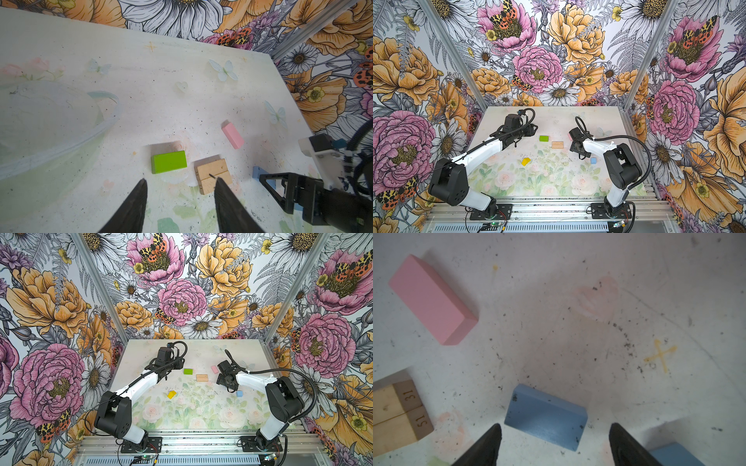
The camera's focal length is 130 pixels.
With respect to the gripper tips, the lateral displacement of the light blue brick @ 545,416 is 0.007m left.
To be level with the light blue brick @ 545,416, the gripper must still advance 0.009m.
